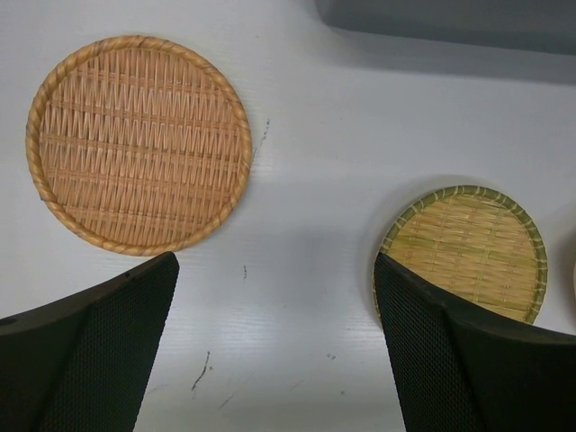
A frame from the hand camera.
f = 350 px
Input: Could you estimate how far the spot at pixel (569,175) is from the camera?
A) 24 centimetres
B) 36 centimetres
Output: B
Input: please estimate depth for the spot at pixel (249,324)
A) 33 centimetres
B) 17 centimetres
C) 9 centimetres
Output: A
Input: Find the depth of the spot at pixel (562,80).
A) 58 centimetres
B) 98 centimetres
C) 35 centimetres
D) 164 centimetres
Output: C
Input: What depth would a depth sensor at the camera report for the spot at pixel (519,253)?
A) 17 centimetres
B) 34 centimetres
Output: B
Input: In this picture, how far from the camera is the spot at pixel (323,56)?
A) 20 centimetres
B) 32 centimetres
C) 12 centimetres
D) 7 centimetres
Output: B
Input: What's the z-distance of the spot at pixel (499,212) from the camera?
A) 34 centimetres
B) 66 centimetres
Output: A
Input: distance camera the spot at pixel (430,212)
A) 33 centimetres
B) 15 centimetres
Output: A
